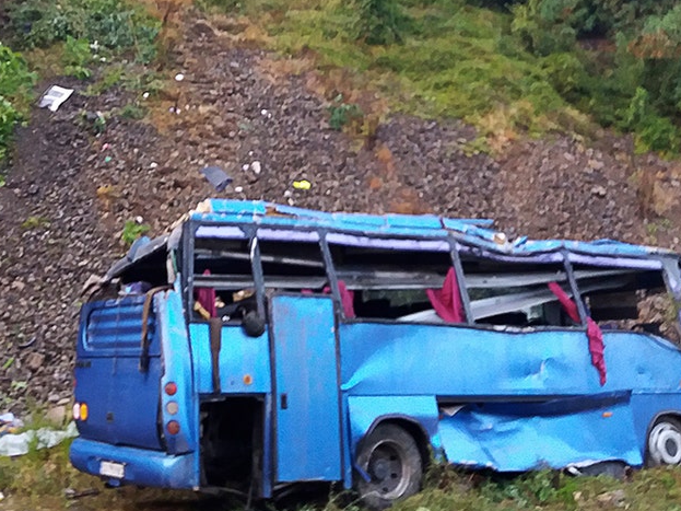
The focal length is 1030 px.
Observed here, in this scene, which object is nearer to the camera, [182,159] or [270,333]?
[270,333]

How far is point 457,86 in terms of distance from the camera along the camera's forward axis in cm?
2026

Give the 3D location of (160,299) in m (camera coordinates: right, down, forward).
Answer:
(-1.31, 0.32, 7.39)

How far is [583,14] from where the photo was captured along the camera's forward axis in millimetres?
23532

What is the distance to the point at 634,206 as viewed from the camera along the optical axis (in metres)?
18.4

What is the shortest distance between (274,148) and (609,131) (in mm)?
7534

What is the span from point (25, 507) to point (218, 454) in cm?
172

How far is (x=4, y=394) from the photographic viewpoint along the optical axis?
39.0 feet

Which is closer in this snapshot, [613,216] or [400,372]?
[400,372]

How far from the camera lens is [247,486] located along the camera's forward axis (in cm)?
807

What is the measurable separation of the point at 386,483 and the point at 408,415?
1.86 ft

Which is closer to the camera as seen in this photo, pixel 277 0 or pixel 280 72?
pixel 280 72

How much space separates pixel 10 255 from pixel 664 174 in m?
12.2

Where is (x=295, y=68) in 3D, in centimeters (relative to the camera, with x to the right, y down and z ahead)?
(-84, -348, 1902)

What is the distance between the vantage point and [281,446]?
24.7 feet

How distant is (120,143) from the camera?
1581 centimetres

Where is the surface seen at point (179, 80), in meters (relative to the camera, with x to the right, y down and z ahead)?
(-2.82, -3.07, 17.81)

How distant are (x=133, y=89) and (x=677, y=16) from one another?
11.5 meters

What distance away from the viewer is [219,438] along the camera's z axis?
26.1 feet

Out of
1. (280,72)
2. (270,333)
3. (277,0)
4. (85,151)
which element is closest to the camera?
(270,333)

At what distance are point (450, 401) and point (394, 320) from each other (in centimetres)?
82

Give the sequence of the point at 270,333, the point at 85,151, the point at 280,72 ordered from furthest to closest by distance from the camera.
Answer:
the point at 280,72 > the point at 85,151 > the point at 270,333

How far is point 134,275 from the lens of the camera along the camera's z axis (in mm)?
9060
